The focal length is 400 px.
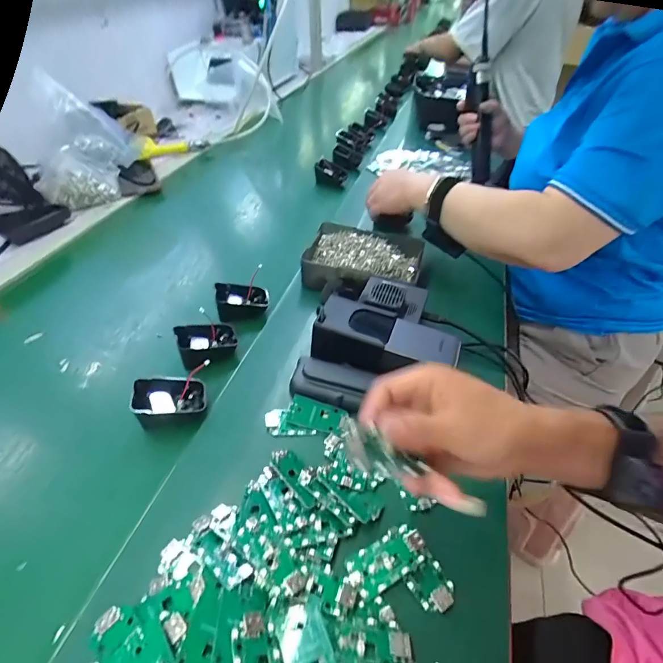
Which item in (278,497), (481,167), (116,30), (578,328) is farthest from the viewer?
(116,30)

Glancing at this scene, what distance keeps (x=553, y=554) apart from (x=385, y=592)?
0.87m

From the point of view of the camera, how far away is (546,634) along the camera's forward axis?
41.6 centimetres

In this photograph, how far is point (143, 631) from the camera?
10.46 inches

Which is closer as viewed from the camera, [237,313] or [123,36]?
[237,313]

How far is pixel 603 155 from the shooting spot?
17.96 inches

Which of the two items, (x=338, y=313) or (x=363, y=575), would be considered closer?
(x=363, y=575)

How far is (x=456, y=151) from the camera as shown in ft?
3.15

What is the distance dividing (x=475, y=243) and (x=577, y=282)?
0.694 feet

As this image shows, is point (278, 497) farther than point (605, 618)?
No

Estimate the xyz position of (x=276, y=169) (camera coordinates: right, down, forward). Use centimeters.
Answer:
(-17.8, -52.6, 129.8)

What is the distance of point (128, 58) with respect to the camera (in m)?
1.17

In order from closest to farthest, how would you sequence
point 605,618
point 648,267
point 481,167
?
point 605,618, point 648,267, point 481,167

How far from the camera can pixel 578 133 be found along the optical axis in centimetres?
50.9

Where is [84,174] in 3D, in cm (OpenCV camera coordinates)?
(-46.1, -29.3, 74.7)

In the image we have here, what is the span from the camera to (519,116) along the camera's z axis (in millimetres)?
1390

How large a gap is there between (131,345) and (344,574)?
0.36 meters

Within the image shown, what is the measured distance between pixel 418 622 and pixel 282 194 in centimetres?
128.2

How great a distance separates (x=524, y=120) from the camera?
1.41 metres

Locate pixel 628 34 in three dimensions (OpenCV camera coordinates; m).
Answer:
(0.392, -0.392, 0.527)

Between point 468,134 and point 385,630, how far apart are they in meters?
0.77

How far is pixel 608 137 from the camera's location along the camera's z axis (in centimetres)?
45.5
